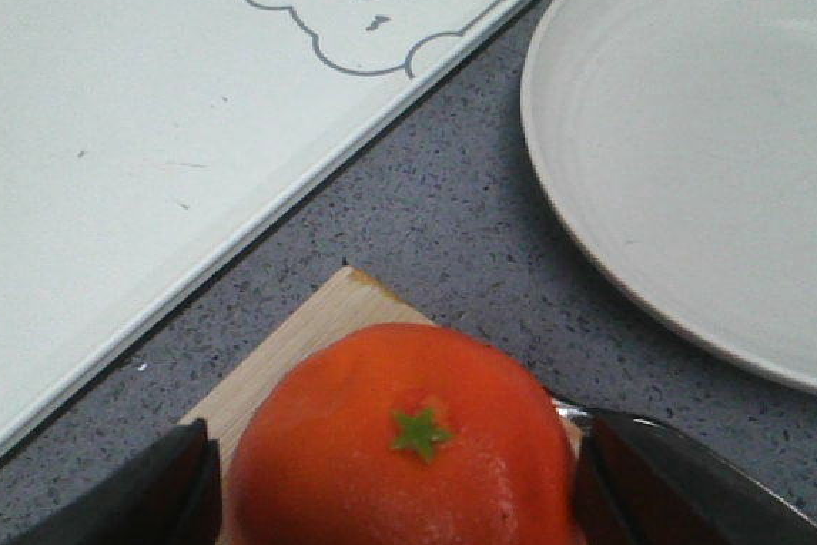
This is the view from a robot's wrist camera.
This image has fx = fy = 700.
Going sideways, which direction moves the gripper away from the plate located at (686,113): right or left? left
which direction does the faint bear drawing located at (367,33) need to be dragged to reach the plate located at (686,113), right or left? right
fingertips past the plate located at (686,113) after moving the gripper 30 cm forward? yes
So if the arm pushes the gripper 10 cm forward, do the fingertips end up past the faint bear drawing located at (367,33) or not? no
